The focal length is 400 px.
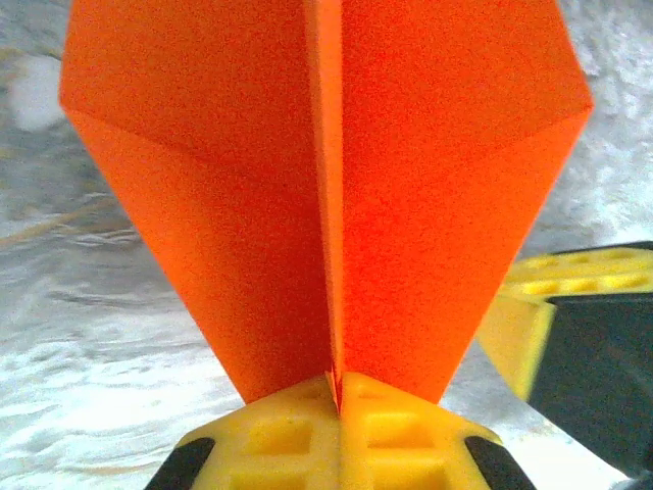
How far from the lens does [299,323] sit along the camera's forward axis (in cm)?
8.6

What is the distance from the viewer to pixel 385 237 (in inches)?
3.30

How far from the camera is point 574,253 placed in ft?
0.518

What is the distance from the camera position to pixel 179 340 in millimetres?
129

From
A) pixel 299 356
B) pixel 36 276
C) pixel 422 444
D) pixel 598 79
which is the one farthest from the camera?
pixel 598 79

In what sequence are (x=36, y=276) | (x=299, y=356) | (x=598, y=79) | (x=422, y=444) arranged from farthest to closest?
(x=598, y=79)
(x=36, y=276)
(x=299, y=356)
(x=422, y=444)

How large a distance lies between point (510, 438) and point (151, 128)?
23.1cm

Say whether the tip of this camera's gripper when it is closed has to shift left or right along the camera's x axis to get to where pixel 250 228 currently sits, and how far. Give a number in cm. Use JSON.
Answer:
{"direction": "left", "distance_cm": 1.8}

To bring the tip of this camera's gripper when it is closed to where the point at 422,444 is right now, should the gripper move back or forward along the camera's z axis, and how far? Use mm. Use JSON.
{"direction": "back", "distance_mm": 27}

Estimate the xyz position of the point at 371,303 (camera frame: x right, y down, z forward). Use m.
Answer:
(0.009, 0.012, 0.085)

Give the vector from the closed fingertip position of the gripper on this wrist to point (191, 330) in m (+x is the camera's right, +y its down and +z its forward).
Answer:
(-0.047, -0.007, 0.037)

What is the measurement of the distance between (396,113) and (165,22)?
0.046m

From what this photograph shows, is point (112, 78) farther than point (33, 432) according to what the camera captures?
No

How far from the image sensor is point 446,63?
75 millimetres

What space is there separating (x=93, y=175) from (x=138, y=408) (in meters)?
0.074

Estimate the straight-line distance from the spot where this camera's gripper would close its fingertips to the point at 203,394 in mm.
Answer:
64

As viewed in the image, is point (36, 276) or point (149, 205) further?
point (36, 276)

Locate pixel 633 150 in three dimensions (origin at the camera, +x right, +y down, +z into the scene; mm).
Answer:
(166, -52, 218)

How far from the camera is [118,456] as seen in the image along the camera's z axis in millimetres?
127

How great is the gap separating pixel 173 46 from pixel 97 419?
11.2 centimetres

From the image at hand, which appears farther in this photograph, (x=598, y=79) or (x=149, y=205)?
(x=598, y=79)

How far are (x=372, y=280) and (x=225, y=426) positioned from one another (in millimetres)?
39

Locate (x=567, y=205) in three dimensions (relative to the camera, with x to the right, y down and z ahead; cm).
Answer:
(12.0, -2.0, 20.2)

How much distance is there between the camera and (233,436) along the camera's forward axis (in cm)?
6.5

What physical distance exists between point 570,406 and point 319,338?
0.089 metres

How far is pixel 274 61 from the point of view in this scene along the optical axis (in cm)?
7.6

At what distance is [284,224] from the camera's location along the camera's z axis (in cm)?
8.3
